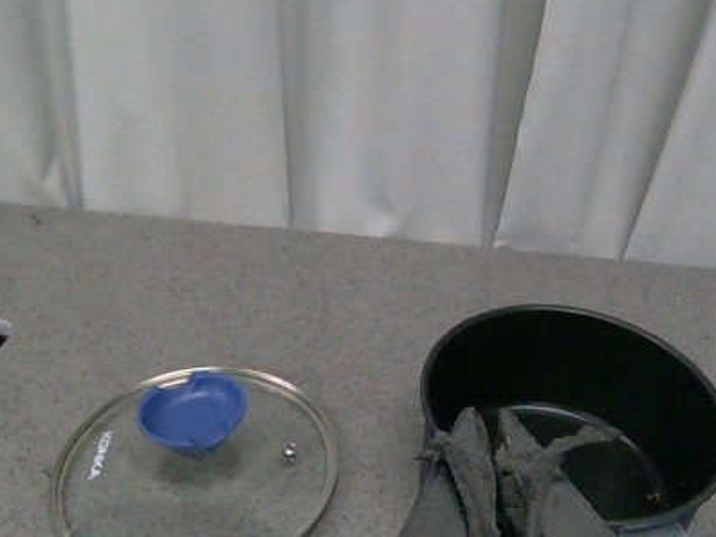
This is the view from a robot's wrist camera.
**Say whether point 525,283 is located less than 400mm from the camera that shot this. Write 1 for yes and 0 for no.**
0

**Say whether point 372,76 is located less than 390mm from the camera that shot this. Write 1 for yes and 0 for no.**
0

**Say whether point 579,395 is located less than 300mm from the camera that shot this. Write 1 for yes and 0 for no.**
0

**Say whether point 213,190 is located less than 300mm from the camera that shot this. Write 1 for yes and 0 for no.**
0

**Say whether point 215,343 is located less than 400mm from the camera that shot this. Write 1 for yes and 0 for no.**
0

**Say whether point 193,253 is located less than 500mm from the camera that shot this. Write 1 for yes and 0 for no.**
0

